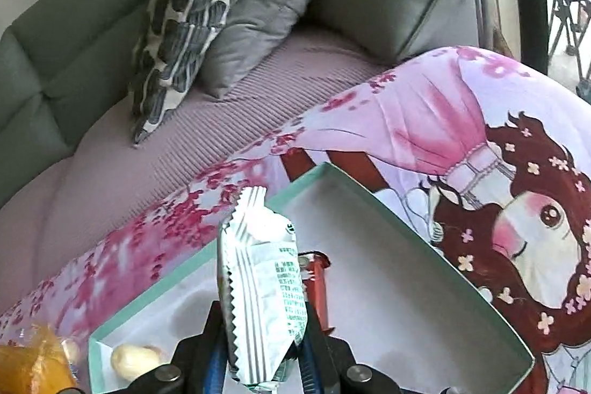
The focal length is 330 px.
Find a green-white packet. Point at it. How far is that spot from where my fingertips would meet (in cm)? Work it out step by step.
Where the fingertips would meet: pixel (261, 315), depth ≈ 12.9 cm
Green-white packet: pixel (262, 301), depth ≈ 9.9 cm
Forward = object depth - fingertip depth = 9.9 - 12.9 = -3.0 cm
Right of the fingertips ≈ 0.0 cm
Down from the fingertips ≈ -1.3 cm
Straight-line distance = √(forward² + right² + down²) = √((-3.0)² + 0.0² + (-1.3)²) = 3.3 cm
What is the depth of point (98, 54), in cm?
79.4
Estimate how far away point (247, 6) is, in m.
0.431
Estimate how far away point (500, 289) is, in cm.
17.8
